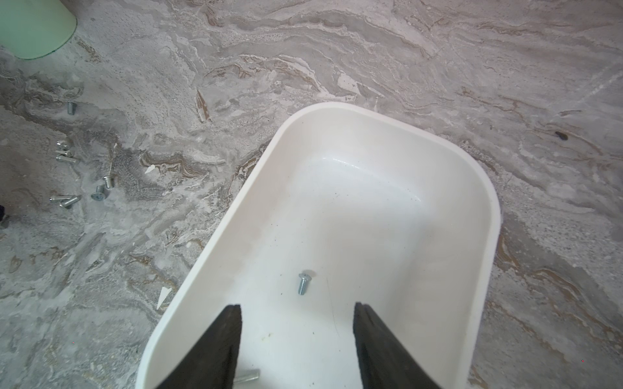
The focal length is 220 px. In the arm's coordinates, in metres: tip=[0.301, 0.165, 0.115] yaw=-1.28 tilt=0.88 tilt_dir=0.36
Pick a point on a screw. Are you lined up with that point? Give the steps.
Screw: at (306, 278)
Spot straight below the gripper: (310, 304)
Error right in the picture ≈ -0.003 m
Error up in the picture ≈ 0.020 m
Picture right, in the arm's axes = (cos(yaw), sin(yaw)) = (cos(-1.28), sin(-1.28)) = (0.287, -0.958)
Picture up, in the arm's axes = (-sin(yaw), cos(yaw)) = (0.958, 0.287)
Move = error right × picture right + error up × picture up = -0.003 × (0.287, -0.958) + 0.020 × (0.958, 0.287) = (0.018, 0.009) m
Goal = tip + move = (0.301, 0.165) + (0.018, 0.009) = (0.319, 0.174) m
Length of the move = √(0.018² + 0.009²) = 0.02012 m
Lined up (within 0.02 m)? 0.02012 ≥ 0.02, so no
